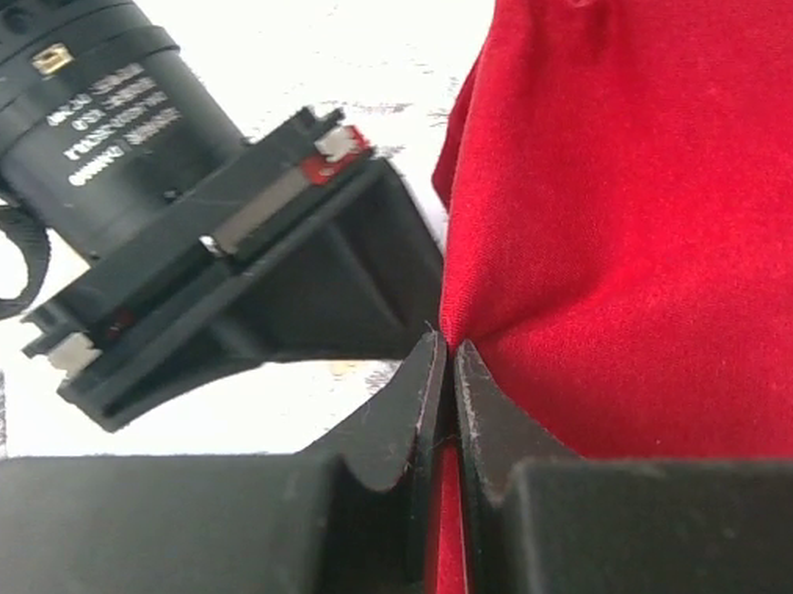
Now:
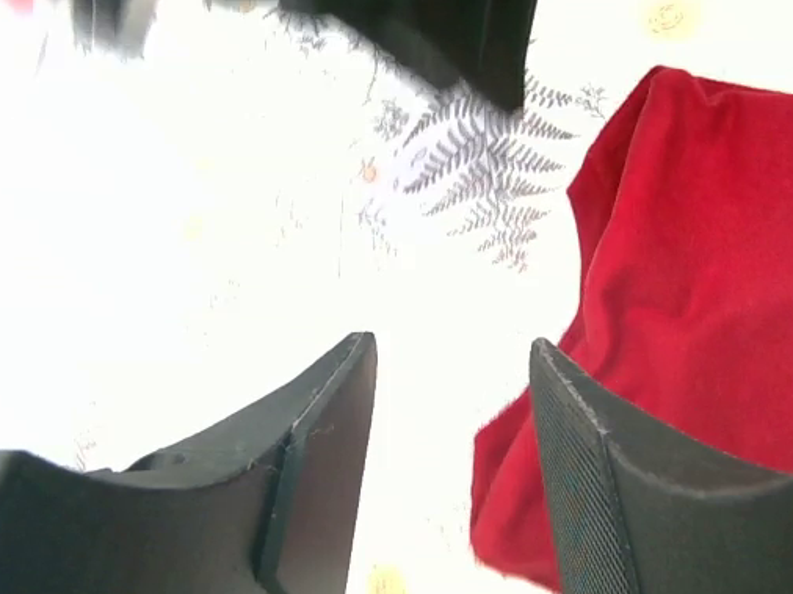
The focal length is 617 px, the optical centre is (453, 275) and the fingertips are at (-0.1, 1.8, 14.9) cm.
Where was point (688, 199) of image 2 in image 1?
[572, 145]
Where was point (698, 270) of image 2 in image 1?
[603, 248]
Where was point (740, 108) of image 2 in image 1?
[622, 0]
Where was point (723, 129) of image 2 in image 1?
[607, 36]
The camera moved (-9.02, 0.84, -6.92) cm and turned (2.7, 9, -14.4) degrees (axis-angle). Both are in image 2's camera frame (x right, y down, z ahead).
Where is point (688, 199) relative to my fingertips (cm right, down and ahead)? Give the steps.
In image 1: (572, 145)
Lens distortion: small
Without the rotation = (572, 145) rotated by (-2.7, -9, 14.4) degrees = (498, 198)
Disparity in x = 498 - 688 = -190 px
Pixels from centre = 498 - 453 = 45 px
Depth = (focal length * move right - pixels from centre * move ahead) / disparity = (617 * (-9.02) - 45 * (-6.92)) / (-190) = (-5565.34 - (-311.4)) / (-190) = -5253.94 / (-190) = 27.7 cm
Right of the camera ≈ 10.7 cm
Down from the camera ≈ -3.4 cm
From the fingertips = (right, down, depth) - fingertips = (10.7, -3.4, 27.7) - (-0.1, 1.8, 14.9) = (10.8, -5.2, 12.8) cm
Is that point where the fingertips would close? no
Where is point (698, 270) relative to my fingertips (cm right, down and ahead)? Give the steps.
In image 1: (603, 248)
Lens distortion: small
Without the rotation = (603, 248) rotated by (-2.7, -9, 14.4) degrees = (503, 302)
Disparity in x = 503 - 698 = -195 px
Pixels from centre = 503 - 453 = 50 px
Depth = (focal length * move right - pixels from centre * move ahead) / disparity = (617 * (-9.02) - 50 * (-6.92)) / (-195) = (-5565.34 - (-346)) / (-195) = -5219.34 / (-195) = 26.8 cm
Right of the camera = (x - centre x) * depth / focal length = (698 - 453) * 26.8 / 617 = 10.6 cm
Down from the camera = (y - centre y) * depth / focal length = (270 - 275) * 26.8 / 617 = -0.2 cm
From the fingertips = (right, down, depth) - fingertips = (10.6, -0.2, 26.8) - (-0.1, 1.8, 14.9) = (10.7, -2.0, 11.9) cm
Is that point where the fingertips would close? no
